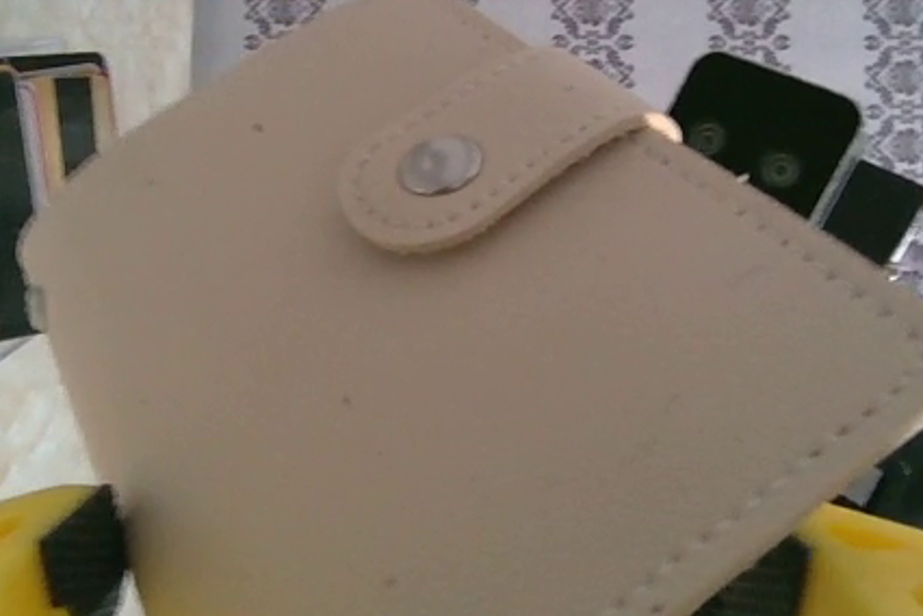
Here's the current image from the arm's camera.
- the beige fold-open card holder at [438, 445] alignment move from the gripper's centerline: 0.001 m to the right / 0.017 m up.
